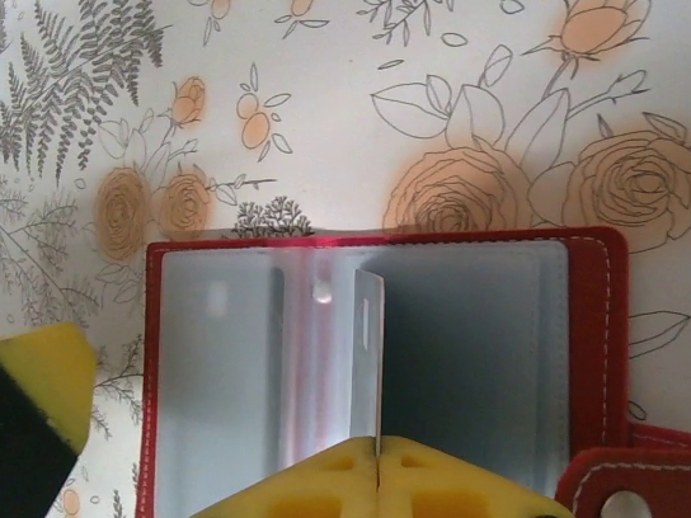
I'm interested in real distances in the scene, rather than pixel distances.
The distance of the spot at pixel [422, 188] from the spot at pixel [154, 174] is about 11.7cm.
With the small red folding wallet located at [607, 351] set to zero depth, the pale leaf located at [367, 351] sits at 2.5cm.
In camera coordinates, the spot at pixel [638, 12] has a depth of 10.4cm.
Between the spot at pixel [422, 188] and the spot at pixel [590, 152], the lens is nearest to the spot at pixel [590, 152].
